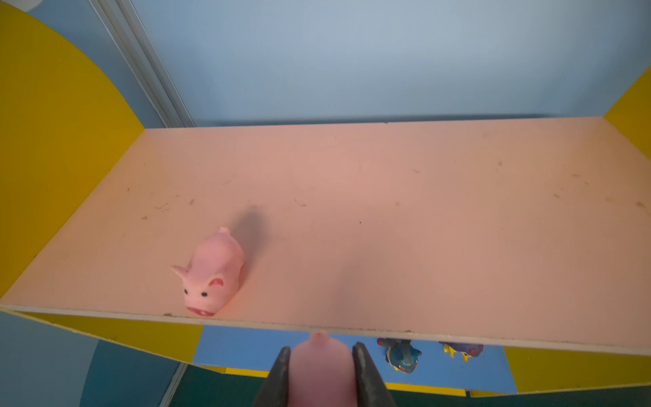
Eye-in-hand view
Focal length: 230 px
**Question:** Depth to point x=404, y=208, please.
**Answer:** Point x=404, y=208 sits 0.179 m from the camera.

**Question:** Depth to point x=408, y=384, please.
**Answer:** Point x=408, y=384 sits 0.334 m from the camera.

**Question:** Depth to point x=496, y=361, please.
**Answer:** Point x=496, y=361 sits 0.339 m from the camera.

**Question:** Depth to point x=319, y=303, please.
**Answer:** Point x=319, y=303 sits 0.143 m from the camera.

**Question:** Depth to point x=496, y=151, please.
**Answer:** Point x=496, y=151 sits 0.208 m from the camera.

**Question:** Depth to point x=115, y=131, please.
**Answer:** Point x=115, y=131 sits 0.238 m from the camera.

